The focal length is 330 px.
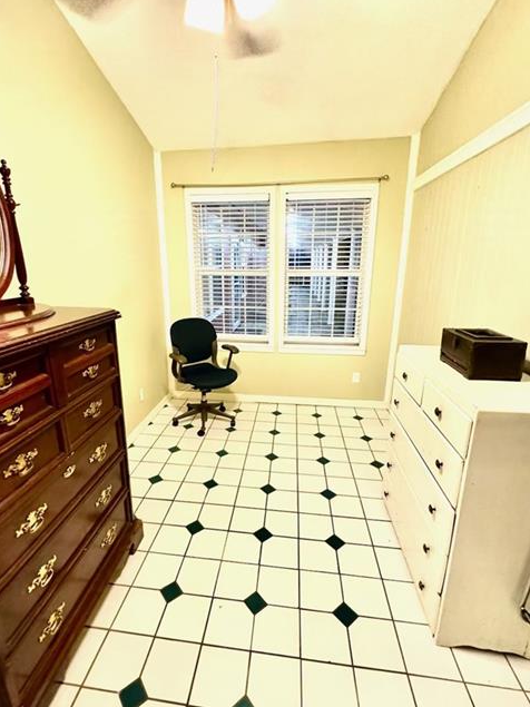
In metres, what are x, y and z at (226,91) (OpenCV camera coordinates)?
(-0.29, -1.91, 2.40)

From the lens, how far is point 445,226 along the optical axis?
7.55 feet

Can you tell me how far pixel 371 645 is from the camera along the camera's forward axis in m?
1.37

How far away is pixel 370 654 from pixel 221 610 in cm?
62

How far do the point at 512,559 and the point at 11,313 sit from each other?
6.84 ft

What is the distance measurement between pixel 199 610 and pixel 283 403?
2.24 metres

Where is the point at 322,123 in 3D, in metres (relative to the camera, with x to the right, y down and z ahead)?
(0.45, -1.86, 2.70)

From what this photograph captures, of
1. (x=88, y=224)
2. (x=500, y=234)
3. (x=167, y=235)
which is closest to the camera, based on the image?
(x=500, y=234)

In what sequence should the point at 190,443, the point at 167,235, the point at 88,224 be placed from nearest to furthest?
the point at 88,224 < the point at 190,443 < the point at 167,235

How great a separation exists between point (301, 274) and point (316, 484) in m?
1.93

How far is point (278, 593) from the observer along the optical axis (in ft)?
5.08

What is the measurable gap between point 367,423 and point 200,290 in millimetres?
2107

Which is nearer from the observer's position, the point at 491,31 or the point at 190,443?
the point at 491,31

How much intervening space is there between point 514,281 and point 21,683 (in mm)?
2364

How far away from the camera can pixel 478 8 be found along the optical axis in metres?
1.80

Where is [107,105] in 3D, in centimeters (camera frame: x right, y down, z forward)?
(-113, -177, 229)

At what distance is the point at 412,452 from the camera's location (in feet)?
5.49

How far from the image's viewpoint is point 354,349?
3370 mm

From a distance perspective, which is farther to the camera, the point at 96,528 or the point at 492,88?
the point at 492,88

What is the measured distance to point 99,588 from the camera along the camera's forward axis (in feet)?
4.48

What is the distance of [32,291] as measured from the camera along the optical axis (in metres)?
1.69

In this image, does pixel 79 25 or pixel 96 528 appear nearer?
pixel 96 528

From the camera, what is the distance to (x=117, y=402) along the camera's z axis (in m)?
1.53
